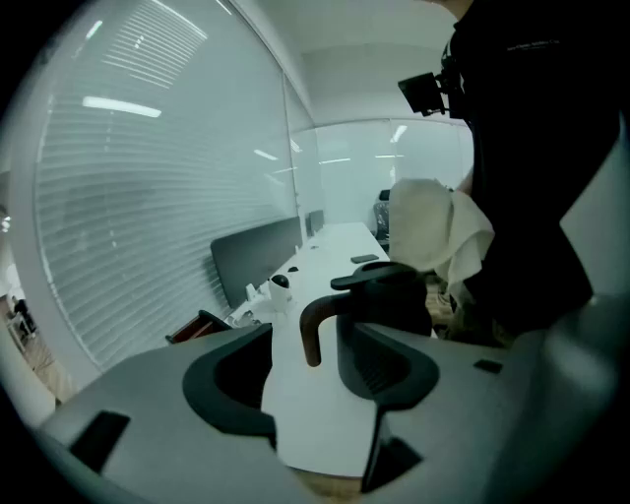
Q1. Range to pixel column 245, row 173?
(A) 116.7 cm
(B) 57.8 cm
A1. (B)

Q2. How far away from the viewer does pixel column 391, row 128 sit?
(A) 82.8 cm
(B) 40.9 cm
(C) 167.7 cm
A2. (C)

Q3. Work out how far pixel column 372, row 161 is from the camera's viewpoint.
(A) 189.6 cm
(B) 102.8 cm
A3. (A)

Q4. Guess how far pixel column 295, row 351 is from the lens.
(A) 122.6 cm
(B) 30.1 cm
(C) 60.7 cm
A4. (B)

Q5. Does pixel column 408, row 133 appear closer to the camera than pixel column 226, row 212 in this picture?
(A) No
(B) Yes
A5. (A)

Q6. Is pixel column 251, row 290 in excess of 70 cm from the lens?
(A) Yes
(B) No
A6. (B)

